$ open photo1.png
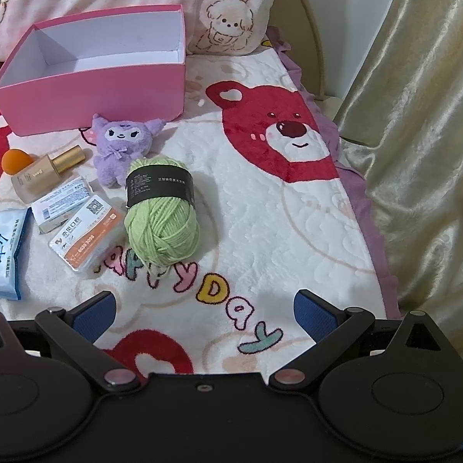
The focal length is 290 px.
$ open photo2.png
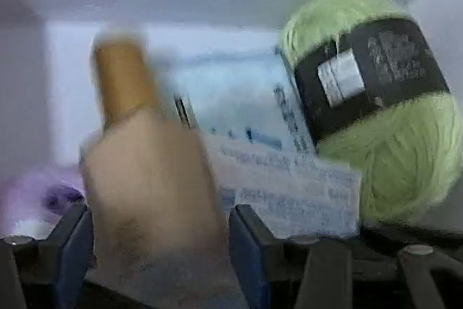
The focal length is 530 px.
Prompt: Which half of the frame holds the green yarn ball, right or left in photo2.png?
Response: right

